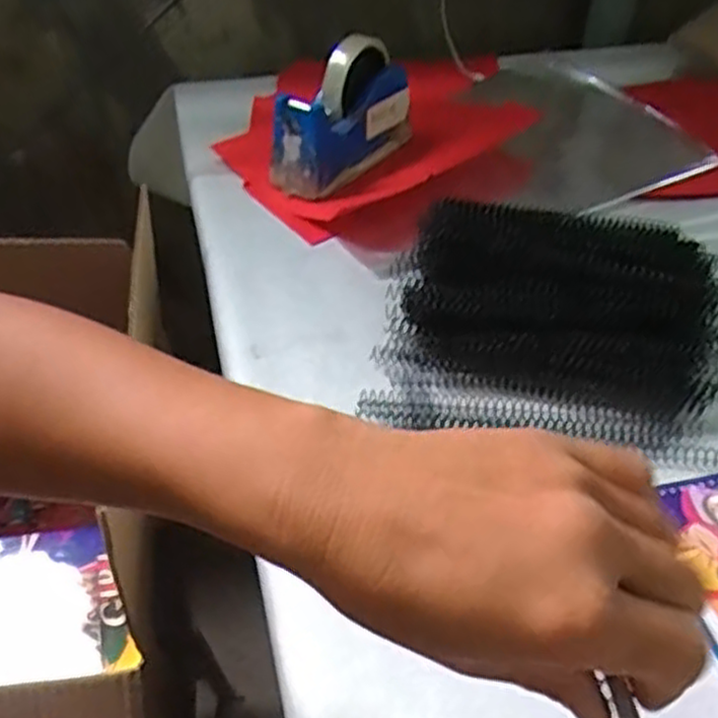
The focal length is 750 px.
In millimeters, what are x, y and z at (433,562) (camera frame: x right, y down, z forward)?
(20, 53, 197)

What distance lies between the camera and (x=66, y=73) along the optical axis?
1034 mm

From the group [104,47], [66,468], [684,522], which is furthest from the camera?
[104,47]

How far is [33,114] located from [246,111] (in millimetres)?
411

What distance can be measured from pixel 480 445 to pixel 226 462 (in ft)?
0.244

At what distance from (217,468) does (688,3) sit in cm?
106.0

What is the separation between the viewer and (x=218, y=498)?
8.33 inches

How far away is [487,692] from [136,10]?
97.6 centimetres

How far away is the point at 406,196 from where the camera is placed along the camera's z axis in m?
0.667

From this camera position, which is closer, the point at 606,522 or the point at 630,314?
the point at 606,522

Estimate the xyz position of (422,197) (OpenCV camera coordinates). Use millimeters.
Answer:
(56, -144, 670)

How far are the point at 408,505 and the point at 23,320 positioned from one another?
0.148 meters

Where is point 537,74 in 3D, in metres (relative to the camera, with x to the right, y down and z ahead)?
(0.215, -0.342, 0.905)

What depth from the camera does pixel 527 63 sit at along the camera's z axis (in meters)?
0.923

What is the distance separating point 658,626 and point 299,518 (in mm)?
98

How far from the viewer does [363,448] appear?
0.220 meters

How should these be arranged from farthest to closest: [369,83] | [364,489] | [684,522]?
[369,83], [684,522], [364,489]

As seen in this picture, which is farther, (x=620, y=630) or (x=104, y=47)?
(x=104, y=47)

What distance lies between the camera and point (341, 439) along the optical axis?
0.223 meters

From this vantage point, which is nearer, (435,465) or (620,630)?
(620,630)

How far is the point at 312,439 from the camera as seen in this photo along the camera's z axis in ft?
0.722

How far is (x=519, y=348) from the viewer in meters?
0.532

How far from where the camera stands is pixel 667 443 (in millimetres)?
491
